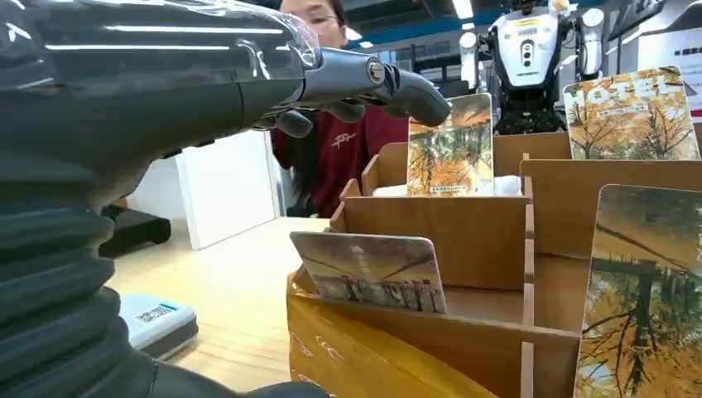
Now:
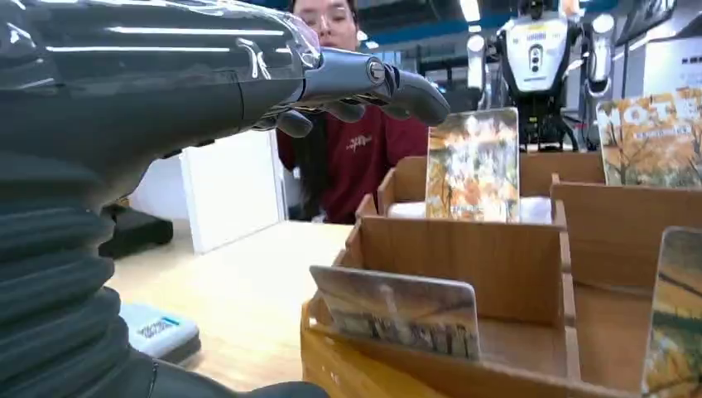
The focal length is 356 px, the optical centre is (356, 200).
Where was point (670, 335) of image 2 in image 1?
[605, 278]
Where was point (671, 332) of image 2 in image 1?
[606, 275]
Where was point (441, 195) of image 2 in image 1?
[421, 177]
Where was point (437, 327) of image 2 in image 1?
[406, 283]
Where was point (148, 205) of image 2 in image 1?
[147, 205]
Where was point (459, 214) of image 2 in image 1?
[438, 194]
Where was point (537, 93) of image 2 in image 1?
[530, 88]
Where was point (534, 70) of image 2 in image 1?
[526, 65]
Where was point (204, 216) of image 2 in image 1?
[201, 213]
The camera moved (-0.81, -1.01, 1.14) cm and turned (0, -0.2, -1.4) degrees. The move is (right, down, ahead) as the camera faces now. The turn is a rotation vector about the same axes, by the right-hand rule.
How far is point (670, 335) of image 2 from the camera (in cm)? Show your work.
In image 1: (605, 278)
Lens distortion: small
Corrected for the turn = (605, 278) rotated by (0, 0.2, 1.4) degrees = (605, 284)
Parallax in x = 605 - 670 = -65 px
Pixels from centre = 605 - 356 = 249 px
Depth = (focal length × move right - pixels from centre × move ahead) / parallax = (356 × (-0.81) - 249 × 1.14) / (-65) = (-288.36 - 283.86) / (-65) = -572.22 / (-65) = 8.8 cm
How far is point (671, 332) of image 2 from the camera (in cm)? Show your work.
In image 1: (606, 275)
Lens distortion: small
Corrected for the turn = (606, 275) rotated by (0, 0.2, 1.4) degrees = (606, 281)
Parallax in x = 606 - 671 = -65 px
Pixels from centre = 606 - 356 = 250 px
Depth = (focal length × move right - pixels from centre × move ahead) / parallax = (356 × (-0.81) - 250 × 1.14) / (-65) = (-288.36 - 285) / (-65) = -573.36 / (-65) = 8.8 cm
